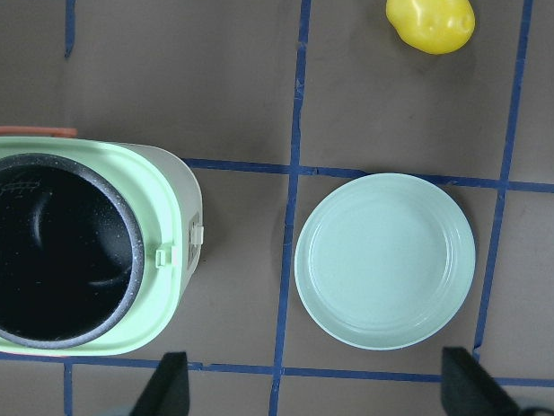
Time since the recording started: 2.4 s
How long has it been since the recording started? 2.4 seconds
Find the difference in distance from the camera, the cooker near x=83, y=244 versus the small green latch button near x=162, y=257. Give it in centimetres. Just about 12.8 cm.
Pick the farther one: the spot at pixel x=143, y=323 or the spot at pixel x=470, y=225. The spot at pixel x=470, y=225 is the more distant one.
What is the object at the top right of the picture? It is a shiny, rounded yellow object that looks like a pepper or a piece of fruit.
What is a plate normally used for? Serving or holding food.
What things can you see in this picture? An open rice cooker, a round pale plate, a yellow object at the top, part of a reddish-brown item at the left edge, and dark gripper fingers on a taped surface.
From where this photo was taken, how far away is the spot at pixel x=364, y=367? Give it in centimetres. Approximately 50.0 cm.
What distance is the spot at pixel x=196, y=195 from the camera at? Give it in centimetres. Close to 39.7 cm.
